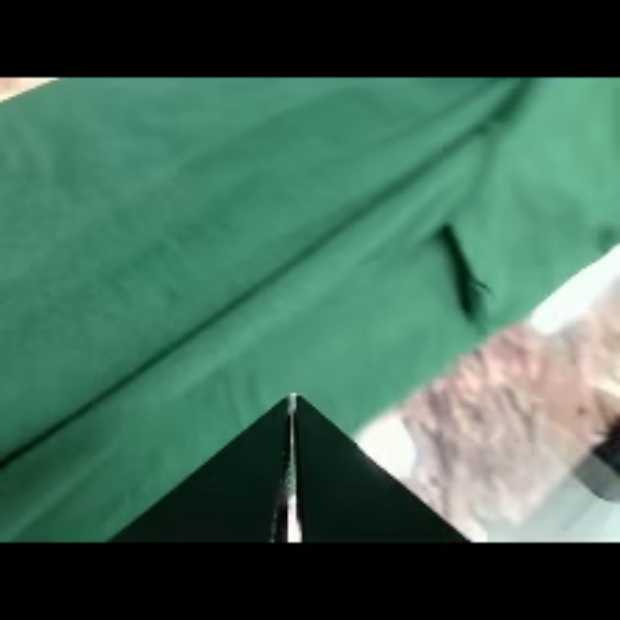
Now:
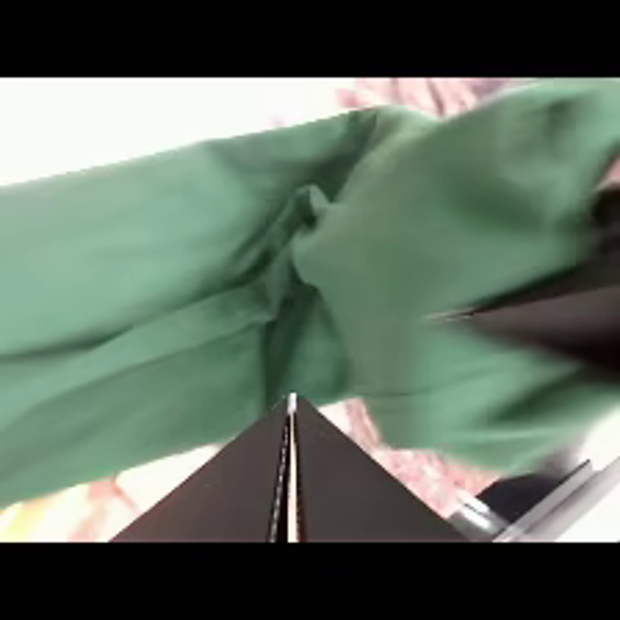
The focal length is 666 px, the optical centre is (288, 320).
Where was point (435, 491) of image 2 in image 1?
[534, 474]
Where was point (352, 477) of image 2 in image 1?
on the gripper
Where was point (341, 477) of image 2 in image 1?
on the gripper
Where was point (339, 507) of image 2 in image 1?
on the gripper
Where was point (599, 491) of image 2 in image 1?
out of view
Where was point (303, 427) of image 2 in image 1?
on the gripper
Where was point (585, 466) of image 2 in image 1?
out of view
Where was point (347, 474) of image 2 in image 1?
on the gripper
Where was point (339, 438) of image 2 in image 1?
on the gripper
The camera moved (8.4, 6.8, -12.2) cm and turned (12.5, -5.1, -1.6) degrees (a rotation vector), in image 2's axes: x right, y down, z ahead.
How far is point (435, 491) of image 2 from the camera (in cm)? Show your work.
Match in image 1: (534, 474)
Lens distortion: small
With the camera's turn undone = (534, 474) rotated by (-12.5, 5.1, 1.6) degrees = (621, 657)
Parallax in x = 621 - 435 = 186 px
Pixels from centre = 621 - 288 = 333 px
Depth = (focal length × move right - pixels from centre × move ahead) / parallax = (666 × 8.4 - 333 × (-12.2)) / 186 = (5594.4 - (-4062.6)) / 186 = 9657 / 186 = 51.9 cm
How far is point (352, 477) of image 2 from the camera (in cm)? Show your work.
Match in image 1: it moves with the camera, so can't triangulate
Depth by eye ≈ 12.7 cm
